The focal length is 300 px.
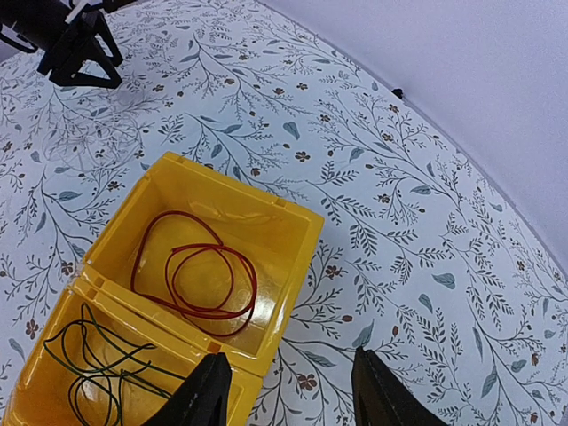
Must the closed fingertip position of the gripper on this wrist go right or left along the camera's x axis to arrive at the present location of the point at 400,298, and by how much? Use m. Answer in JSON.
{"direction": "right", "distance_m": 0.113}

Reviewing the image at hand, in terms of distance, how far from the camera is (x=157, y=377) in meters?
0.207

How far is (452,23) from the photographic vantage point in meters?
0.337

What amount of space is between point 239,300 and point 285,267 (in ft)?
0.170

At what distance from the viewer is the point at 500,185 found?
399 millimetres

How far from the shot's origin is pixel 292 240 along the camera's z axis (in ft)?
0.797

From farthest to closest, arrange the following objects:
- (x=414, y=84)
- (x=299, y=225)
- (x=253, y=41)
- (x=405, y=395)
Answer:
(x=253, y=41) > (x=414, y=84) > (x=299, y=225) > (x=405, y=395)

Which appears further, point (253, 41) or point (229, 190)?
point (253, 41)

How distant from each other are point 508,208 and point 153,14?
0.764 meters

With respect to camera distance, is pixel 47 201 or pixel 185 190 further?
pixel 47 201

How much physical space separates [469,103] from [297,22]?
412mm

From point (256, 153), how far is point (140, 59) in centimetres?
29.1

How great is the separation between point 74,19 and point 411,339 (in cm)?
47.6

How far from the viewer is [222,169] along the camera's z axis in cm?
32.8

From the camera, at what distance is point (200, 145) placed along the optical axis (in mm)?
341

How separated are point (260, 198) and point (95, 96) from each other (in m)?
0.345

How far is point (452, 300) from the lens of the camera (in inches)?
11.08

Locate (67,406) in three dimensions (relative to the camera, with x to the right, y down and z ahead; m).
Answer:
(-0.183, 0.164, 0.171)

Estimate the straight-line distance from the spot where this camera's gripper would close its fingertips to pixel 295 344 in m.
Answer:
0.163

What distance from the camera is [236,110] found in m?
0.379

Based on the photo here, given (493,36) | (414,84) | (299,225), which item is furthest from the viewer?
(414,84)

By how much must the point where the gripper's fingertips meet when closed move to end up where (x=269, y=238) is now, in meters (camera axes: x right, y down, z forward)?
(-0.015, -0.029, 0.165)

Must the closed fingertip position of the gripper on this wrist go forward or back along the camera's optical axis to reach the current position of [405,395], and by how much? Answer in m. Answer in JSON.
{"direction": "back", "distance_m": 0.031}

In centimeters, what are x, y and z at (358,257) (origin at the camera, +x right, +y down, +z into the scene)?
(7.3, 4.7, 29.4)

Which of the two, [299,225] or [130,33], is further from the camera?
[130,33]

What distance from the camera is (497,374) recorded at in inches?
9.46

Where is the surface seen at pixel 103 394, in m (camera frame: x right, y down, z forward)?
(-0.152, 0.154, 0.189)
